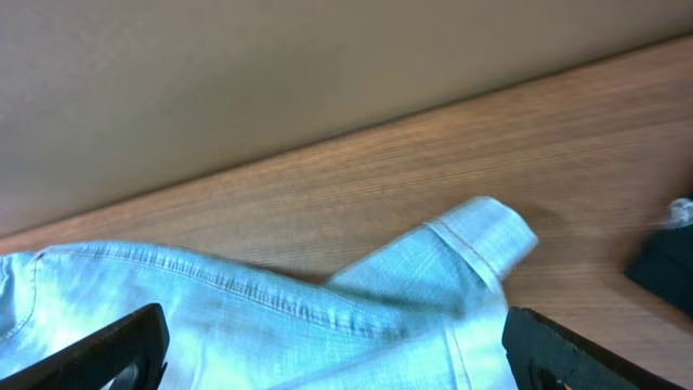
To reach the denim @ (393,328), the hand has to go right.
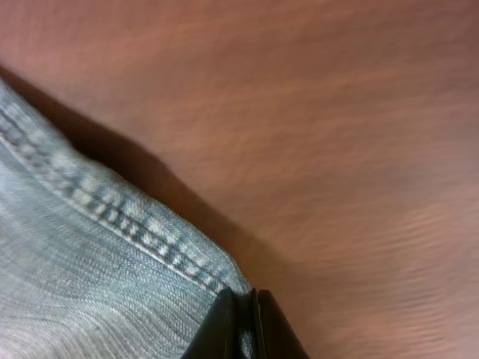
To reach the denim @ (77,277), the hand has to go left.
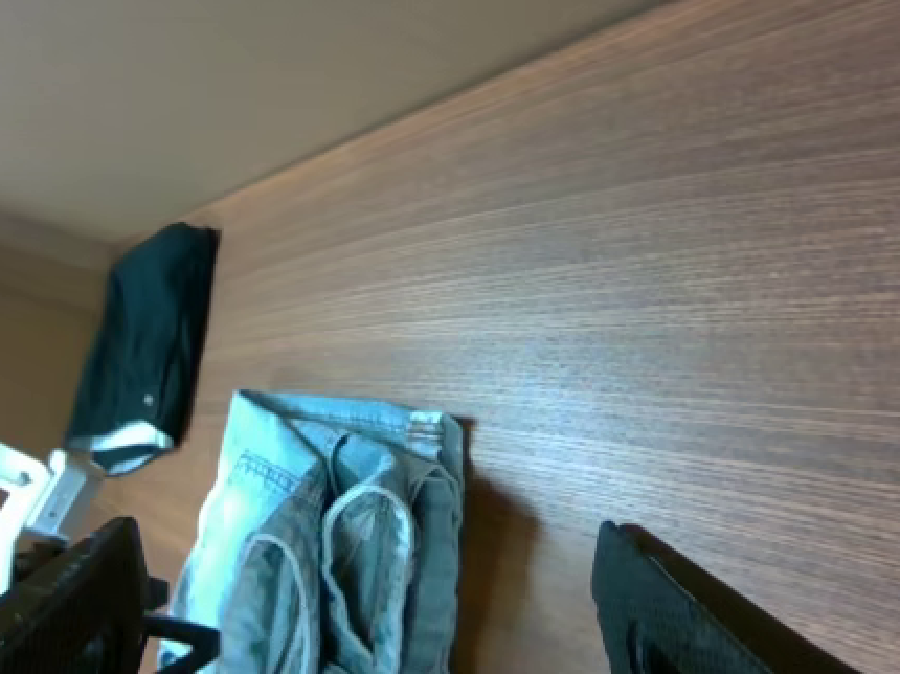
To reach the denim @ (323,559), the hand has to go left.
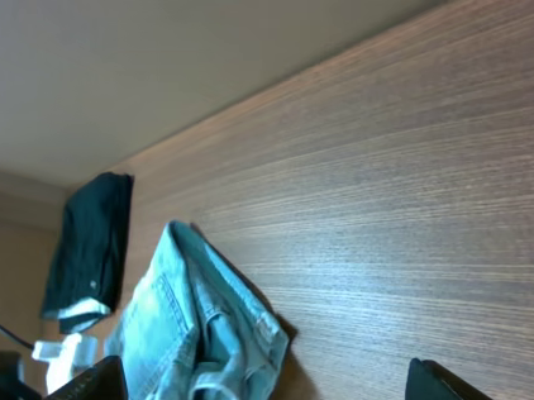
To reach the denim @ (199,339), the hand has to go left.
